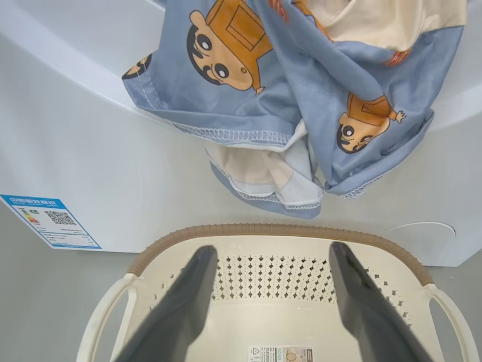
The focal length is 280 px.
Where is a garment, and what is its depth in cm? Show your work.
Pixel: (267, 71)
Edges: (144, 108), (430, 108)
Size in the image = 430 − 144 = 286 px
True size ≈ 17.4 cm
Distance = focal length × true size ÷ size in the image = 280 × 17.4 ÷ 286 = 17.0 cm
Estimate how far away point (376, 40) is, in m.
0.15
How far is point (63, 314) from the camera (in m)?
0.34
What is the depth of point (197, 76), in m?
0.17
